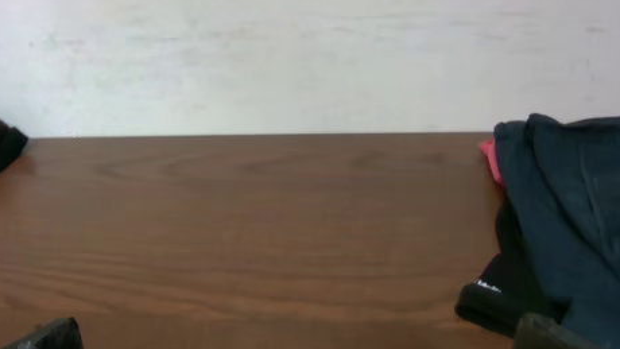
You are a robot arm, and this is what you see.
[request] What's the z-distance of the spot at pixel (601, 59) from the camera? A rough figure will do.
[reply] The spot at pixel (601, 59) sits about 55 cm away.
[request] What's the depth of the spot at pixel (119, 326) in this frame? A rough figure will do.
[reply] The camera is 32 cm from the spot at pixel (119, 326).
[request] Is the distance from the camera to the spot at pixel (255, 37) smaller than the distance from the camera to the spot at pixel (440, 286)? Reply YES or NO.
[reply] NO
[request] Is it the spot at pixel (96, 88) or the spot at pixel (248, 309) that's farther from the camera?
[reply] The spot at pixel (96, 88).
